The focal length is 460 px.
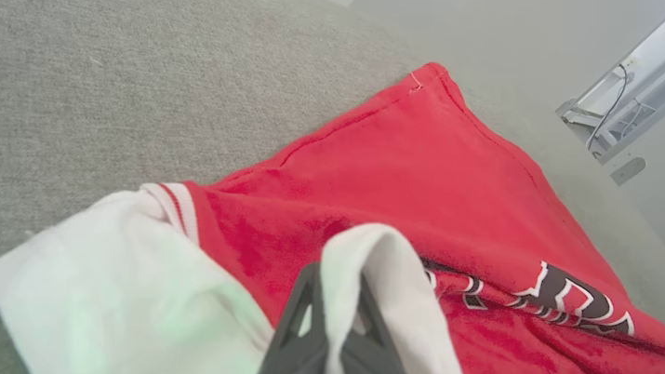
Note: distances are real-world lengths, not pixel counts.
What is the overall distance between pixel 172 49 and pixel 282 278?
131 mm

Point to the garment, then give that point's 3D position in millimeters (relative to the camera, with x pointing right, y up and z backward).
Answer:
[415,184], at (47, 1, -259)

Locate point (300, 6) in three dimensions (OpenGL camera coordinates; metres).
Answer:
(-0.023, 0.134, -0.353)

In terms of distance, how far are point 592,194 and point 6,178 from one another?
0.468 m

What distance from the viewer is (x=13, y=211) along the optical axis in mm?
134

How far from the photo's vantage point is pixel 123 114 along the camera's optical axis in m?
0.180

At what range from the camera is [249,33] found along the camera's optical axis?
0.276 m

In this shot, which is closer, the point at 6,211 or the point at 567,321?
the point at 6,211

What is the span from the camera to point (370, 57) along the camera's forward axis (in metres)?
0.352

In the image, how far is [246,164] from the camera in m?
0.198

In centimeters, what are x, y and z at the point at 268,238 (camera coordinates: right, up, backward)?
(-2.2, -1.8, -16.1)

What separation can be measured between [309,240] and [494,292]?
0.101 m

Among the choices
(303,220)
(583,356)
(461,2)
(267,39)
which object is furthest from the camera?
(461,2)

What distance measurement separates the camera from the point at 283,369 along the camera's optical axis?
0.070 metres

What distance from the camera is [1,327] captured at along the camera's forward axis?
0.373 feet

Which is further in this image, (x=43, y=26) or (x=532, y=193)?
(x=532, y=193)

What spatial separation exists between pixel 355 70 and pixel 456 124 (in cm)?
8.5

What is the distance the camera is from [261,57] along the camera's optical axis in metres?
0.264
